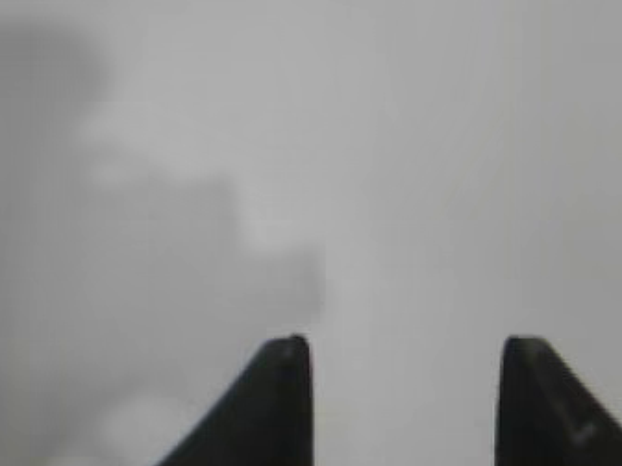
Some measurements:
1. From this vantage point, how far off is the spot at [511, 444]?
Roughly 11.0 centimetres.
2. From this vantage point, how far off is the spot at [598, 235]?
Roughly 30.6 centimetres.
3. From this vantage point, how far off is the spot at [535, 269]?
Roughly 30.2 centimetres.
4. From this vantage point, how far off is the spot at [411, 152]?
Roughly 30.7 centimetres.
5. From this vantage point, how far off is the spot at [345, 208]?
Roughly 30.2 centimetres.
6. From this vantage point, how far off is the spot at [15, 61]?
Roughly 30.4 centimetres.
